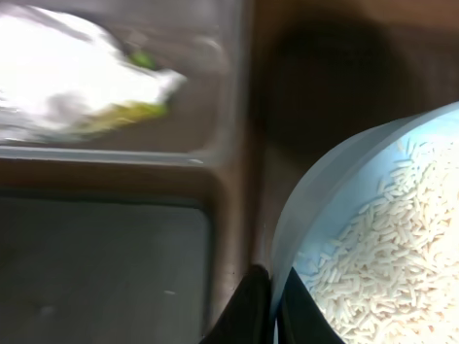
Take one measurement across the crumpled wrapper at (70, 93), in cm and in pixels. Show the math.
True size ~ 10.0 cm
Edge pixels: (70, 15), (70, 142)
Size in pixels = 142 - 15 = 127 px
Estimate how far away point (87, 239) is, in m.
0.248
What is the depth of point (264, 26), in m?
0.269
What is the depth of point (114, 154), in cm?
25.4
